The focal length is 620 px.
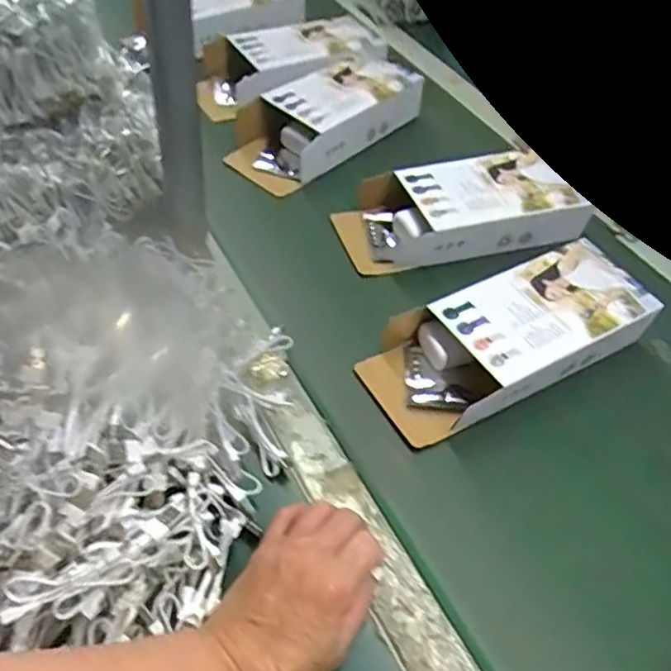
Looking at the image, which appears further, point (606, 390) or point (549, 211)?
point (549, 211)

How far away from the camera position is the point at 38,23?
1.628ft

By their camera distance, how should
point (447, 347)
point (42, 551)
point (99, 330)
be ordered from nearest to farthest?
point (42, 551), point (99, 330), point (447, 347)

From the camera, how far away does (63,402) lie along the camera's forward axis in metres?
0.357

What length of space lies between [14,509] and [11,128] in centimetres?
32.5

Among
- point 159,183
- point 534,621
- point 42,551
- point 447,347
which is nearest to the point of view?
point 42,551

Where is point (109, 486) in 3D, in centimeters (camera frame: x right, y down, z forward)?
(-13.5, 9.0, 36.8)

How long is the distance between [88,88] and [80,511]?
1.255ft

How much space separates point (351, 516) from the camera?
387 mm

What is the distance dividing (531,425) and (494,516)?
3.14 inches

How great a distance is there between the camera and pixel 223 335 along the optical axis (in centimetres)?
49.0

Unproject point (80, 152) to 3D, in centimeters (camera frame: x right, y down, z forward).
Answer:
(-22.2, -15.9, 53.6)

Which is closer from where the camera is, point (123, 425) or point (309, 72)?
point (123, 425)

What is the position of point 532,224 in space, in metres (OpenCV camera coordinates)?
(0.196, -0.110, 0.611)

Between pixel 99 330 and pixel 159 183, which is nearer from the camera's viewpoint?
pixel 99 330

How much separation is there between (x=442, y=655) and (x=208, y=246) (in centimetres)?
38.5

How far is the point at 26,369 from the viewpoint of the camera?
1.223ft

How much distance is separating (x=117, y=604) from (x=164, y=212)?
348 millimetres

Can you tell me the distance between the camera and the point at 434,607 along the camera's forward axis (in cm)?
40.3

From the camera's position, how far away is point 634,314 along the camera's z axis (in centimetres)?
51.9

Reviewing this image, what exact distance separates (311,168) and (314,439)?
33.0 cm

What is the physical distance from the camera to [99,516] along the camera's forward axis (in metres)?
0.361

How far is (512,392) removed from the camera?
19.00 inches
